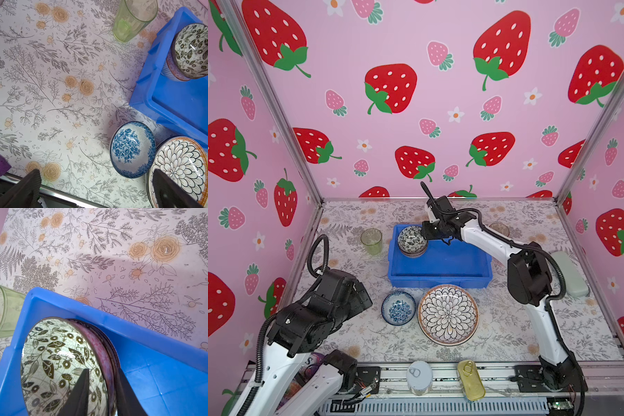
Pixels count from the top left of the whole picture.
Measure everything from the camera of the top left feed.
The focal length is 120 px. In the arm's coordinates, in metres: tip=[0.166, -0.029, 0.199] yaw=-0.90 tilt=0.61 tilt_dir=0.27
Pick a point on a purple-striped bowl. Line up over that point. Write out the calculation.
Purple-striped bowl: pixel (169, 72)
Where the gripper would land: (74, 139)
Offset right in the image: about 0.226 m
Offset up in the image: about 0.153 m
Image right, in the arm's axes = (cos(yaw), sin(yaw)) = (cos(-0.90), sin(-0.90)) = (0.622, -0.783)
Image up, in the arm's axes = (-sin(yaw), cos(yaw)) = (0.783, 0.622)
Move = offset right * image right + offset up * image up = 0.226 * (0.622, -0.783) + 0.153 * (0.783, 0.622) = (0.260, -0.082) m
New position = tip + move = (0.166, -0.029) + (0.260, -0.082) = (0.426, -0.111) m
Distance to move = sqrt(0.260^2 + (-0.082)^2) = 0.273 m
Lined up already (within 0.02 m)? 0.273 >= 0.02, so no
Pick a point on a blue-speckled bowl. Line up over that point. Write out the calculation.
Blue-speckled bowl: pixel (132, 149)
Where the gripper would land: (74, 139)
Offset right in the image: about 0.148 m
Offset up in the image: about -0.029 m
Image right, in the arm's axes = (cos(yaw), sin(yaw)) = (cos(-0.90), sin(-0.90)) = (0.622, -0.783)
Image up, in the arm's axes = (-sin(yaw), cos(yaw)) = (0.783, 0.622)
Move = offset right * image right + offset up * image up = 0.148 * (0.622, -0.783) + (-0.029) * (0.783, 0.622) = (0.069, -0.134) m
New position = tip + move = (0.166, -0.029) + (0.069, -0.134) = (0.235, -0.163) m
Distance to move = sqrt(0.069^2 + (-0.134)^2) = 0.151 m
Lined up already (within 0.02 m)? 0.151 >= 0.02, so no
